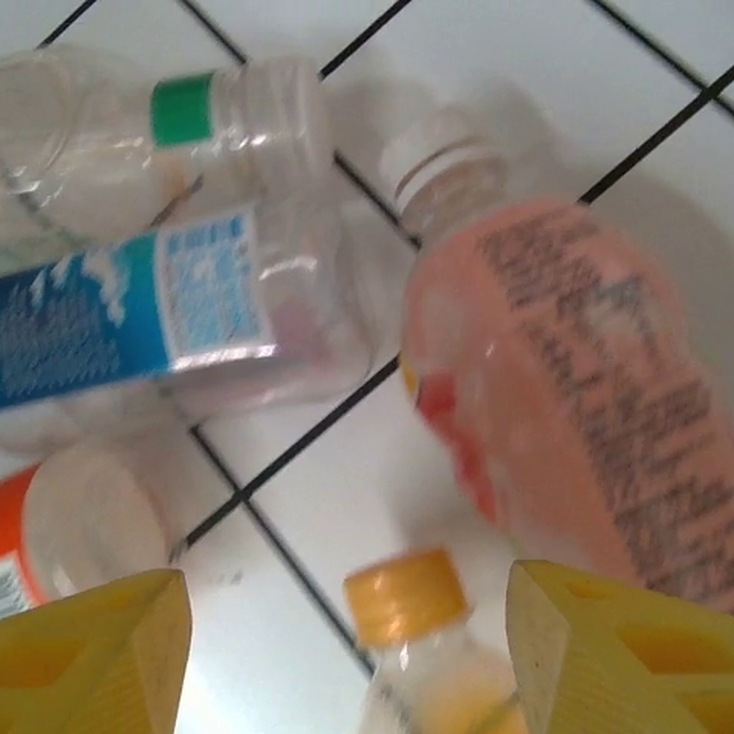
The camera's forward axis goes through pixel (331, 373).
Query: Please determine the vector pointing from the gripper's fingertips to the bottle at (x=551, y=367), with components in centimetres along the camera axes (x right, y down, z forward).
Result: [4.4, -3.6, 3.3]
